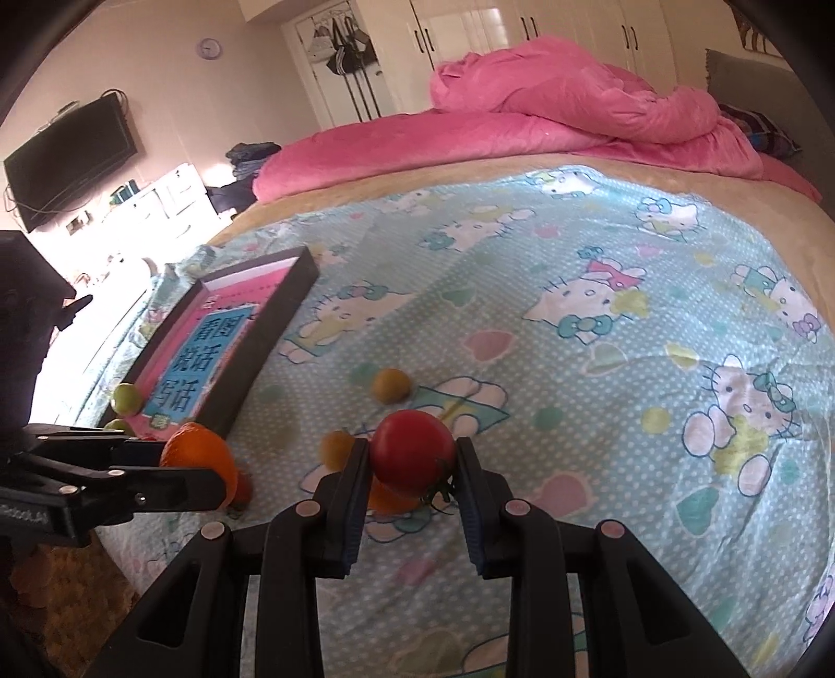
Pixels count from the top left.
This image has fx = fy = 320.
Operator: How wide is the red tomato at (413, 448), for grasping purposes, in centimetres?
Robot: ~3 cm
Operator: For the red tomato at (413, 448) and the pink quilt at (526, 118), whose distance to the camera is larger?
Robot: the pink quilt
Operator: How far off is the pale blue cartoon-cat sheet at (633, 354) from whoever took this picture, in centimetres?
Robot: ~17 cm
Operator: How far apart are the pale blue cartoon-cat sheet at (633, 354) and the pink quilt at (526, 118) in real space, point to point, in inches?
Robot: ~25 in
